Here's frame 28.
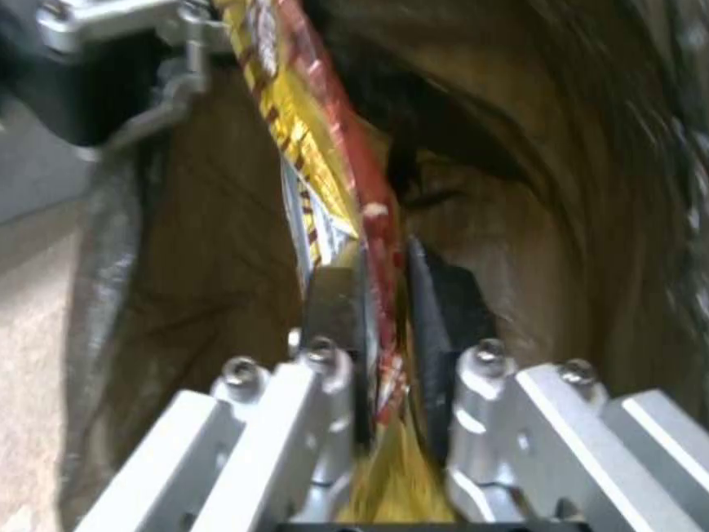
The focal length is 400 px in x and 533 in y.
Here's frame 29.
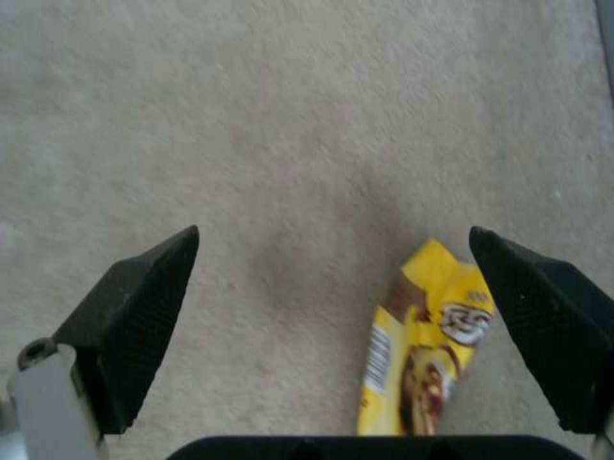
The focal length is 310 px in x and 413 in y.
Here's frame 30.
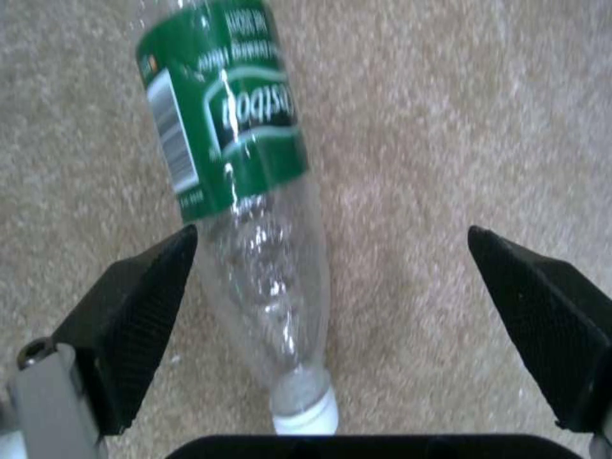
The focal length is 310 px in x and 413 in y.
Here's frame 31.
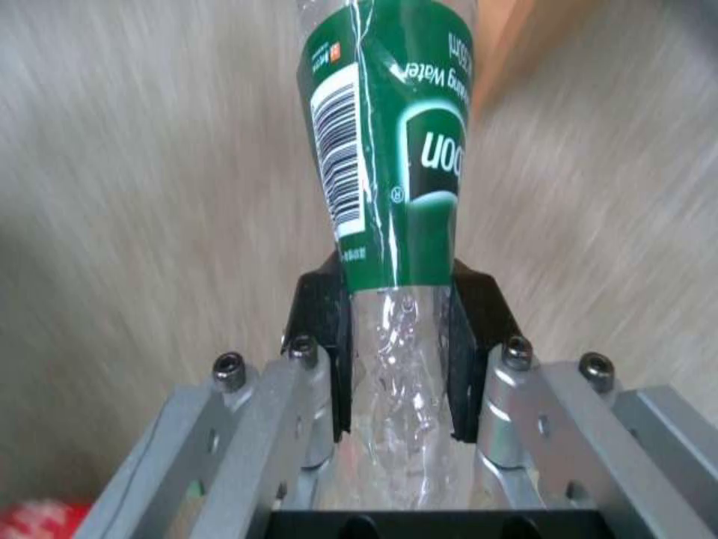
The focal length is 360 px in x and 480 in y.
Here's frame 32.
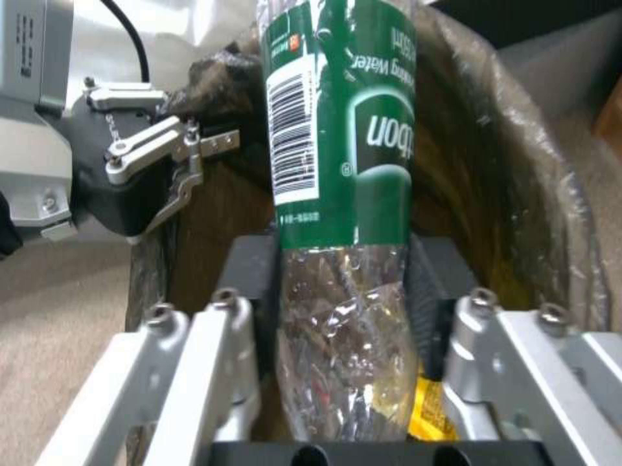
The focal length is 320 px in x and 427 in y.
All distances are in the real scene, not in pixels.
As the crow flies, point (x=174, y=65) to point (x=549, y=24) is 614 mm.
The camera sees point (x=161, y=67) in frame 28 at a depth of 176 mm.
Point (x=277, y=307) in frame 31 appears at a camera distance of 308 mm.
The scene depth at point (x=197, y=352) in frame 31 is 295 mm.
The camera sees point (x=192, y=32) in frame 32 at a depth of 391 mm.
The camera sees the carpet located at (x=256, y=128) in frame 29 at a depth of 219 mm.
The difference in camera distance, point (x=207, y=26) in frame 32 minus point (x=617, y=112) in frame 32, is -229 mm.
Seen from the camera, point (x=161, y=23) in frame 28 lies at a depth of 171 mm.
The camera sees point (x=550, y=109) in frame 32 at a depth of 670 mm.
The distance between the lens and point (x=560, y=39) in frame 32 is 557 mm.
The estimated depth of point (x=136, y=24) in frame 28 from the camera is 158 mm.
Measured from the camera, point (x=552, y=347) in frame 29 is 83 mm away.
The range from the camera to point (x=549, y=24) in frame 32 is 538 mm.
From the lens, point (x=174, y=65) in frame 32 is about 416 mm away.
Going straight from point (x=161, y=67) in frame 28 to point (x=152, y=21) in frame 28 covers 15 mm.
